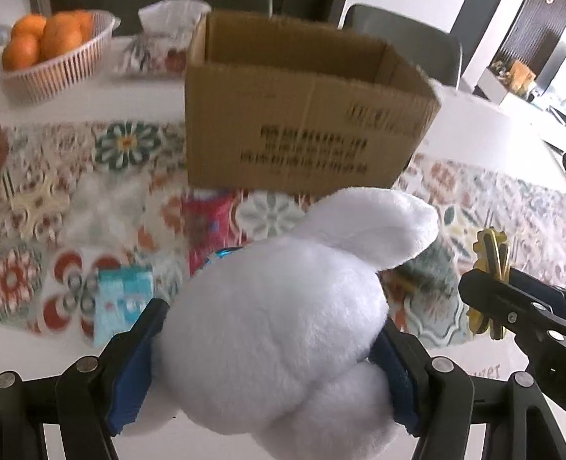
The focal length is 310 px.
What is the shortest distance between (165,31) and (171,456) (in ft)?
1.85

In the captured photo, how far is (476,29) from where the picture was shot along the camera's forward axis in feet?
6.95

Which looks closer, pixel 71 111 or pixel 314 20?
pixel 71 111

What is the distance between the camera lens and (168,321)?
8.7 cm

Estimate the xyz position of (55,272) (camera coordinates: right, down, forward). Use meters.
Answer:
(-0.228, 0.045, 0.248)

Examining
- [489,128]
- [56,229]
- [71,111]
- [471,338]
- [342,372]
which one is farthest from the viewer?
[489,128]

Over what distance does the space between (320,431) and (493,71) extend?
304.3cm

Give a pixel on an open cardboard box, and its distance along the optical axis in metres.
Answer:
(298, 118), 0.256 metres

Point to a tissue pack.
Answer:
[162, 42]

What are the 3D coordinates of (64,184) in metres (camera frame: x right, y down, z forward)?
(-0.263, -0.055, 0.302)

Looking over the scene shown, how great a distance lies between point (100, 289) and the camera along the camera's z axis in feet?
0.75

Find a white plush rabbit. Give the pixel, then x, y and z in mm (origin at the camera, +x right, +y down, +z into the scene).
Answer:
(283, 319), at (0, 23, 79)

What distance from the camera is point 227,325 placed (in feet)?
0.26

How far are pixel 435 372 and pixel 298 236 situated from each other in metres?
0.06

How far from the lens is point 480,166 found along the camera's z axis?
19.10 inches

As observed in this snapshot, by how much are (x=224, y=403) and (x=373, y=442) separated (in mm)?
44

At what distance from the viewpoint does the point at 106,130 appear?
35.7 cm

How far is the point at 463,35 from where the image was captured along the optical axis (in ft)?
7.70

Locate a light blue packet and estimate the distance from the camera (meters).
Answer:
(122, 304), 0.225 meters

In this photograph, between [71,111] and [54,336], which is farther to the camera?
[71,111]

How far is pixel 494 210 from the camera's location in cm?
42.8
